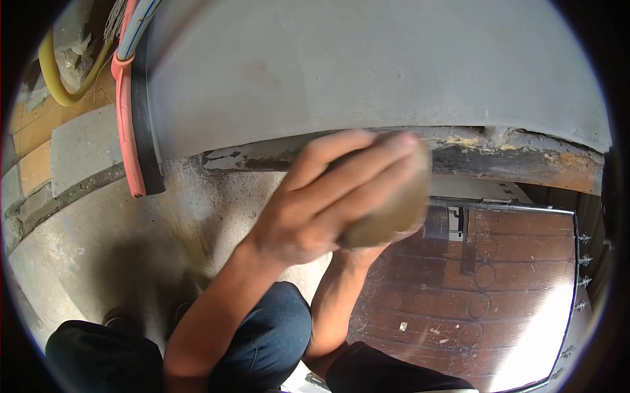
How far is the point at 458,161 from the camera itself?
110 millimetres

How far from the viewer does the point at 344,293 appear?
222 mm

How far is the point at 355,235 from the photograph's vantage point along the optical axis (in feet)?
0.43

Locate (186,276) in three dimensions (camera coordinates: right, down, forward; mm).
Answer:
(-335, 212, 442)

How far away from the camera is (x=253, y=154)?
208 millimetres

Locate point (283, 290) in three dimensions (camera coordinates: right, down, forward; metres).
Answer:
(-0.037, 0.133, 0.267)

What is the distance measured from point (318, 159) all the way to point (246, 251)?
0.12 m

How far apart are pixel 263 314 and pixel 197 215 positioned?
18.0cm

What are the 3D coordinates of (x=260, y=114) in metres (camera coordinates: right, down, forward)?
(-0.035, -0.059, 0.131)

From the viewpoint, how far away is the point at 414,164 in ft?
0.39

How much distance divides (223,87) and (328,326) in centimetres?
30.5

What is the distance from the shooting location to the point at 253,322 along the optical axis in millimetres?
226

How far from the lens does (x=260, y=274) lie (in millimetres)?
176

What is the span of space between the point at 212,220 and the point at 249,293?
17.5cm

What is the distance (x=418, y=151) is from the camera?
0.12m

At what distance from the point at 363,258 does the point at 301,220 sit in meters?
0.09

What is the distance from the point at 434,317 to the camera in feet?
1.68
